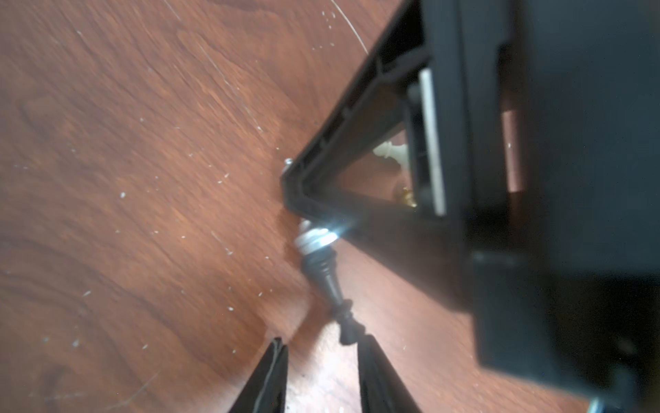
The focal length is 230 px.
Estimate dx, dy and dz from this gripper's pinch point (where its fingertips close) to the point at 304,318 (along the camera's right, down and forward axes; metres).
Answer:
(-0.011, 0.000, 0.020)

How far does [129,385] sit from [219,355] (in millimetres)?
35

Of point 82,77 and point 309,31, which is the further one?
point 309,31

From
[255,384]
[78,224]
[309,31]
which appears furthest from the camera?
[309,31]

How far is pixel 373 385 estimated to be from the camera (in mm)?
74

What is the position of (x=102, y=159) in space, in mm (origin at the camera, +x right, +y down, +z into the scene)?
(-94, -20, 97)

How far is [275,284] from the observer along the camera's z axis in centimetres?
11.2

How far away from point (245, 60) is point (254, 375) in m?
0.127

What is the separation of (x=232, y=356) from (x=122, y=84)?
123 millimetres

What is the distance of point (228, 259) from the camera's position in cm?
10.7

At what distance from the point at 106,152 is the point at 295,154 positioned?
8.0 centimetres

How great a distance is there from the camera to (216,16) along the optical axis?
0.114 m

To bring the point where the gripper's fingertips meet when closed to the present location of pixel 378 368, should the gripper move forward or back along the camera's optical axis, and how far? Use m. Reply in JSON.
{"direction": "back", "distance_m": 0.024}

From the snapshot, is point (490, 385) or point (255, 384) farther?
point (490, 385)

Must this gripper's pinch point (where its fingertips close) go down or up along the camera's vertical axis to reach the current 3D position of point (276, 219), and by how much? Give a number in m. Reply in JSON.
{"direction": "up", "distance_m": 0.046}

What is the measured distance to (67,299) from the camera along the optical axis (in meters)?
0.090

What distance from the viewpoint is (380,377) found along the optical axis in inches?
2.68

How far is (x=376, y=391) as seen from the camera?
7.1 cm

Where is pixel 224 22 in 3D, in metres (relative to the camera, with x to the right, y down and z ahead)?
(-0.050, -0.088, 0.115)

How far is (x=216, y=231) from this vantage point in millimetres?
107

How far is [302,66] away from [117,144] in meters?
0.093

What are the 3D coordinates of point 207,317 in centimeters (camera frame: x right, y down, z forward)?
(-5.3, 4.5, 10.3)

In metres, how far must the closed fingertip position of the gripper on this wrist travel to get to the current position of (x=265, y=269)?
0.041

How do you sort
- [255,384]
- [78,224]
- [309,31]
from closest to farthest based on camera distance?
[255,384] → [78,224] → [309,31]

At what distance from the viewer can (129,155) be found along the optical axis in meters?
0.100

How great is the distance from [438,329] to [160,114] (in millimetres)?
181

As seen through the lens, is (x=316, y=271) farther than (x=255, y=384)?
Yes
